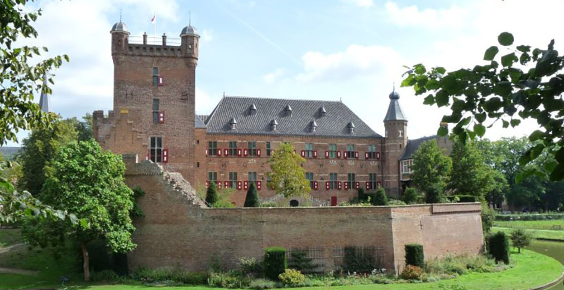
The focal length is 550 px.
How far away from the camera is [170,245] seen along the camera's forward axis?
25828mm

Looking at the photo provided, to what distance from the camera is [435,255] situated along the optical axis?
89.5 feet

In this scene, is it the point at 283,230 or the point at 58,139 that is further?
the point at 58,139

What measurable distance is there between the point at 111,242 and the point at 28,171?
1687cm

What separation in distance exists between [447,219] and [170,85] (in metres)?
17.6

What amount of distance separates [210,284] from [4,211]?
62.3 ft

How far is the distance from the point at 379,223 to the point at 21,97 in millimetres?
21019

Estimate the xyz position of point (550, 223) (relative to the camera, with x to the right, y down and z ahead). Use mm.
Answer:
(25460, 7483, 52062)

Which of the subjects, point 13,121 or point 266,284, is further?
point 266,284

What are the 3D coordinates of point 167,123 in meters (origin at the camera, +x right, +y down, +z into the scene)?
(-6.86, -1.29, 32.84)

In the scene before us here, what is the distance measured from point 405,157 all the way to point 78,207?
29.6 meters

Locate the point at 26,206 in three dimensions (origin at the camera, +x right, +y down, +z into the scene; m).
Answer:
(-2.09, 0.50, 4.48)

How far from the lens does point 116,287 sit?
22.2 metres

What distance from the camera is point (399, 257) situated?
1006 inches

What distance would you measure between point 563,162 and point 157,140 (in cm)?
3084

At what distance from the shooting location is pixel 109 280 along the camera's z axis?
78.6 feet

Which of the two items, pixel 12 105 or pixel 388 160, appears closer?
pixel 12 105

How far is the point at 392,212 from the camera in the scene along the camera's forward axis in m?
25.7

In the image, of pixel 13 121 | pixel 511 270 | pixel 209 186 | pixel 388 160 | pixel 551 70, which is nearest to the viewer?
pixel 551 70

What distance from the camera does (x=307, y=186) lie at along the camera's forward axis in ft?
118

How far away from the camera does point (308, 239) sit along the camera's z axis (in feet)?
83.4

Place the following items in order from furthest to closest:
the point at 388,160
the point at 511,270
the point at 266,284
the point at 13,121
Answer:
the point at 388,160, the point at 511,270, the point at 266,284, the point at 13,121

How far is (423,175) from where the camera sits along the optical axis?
3978cm
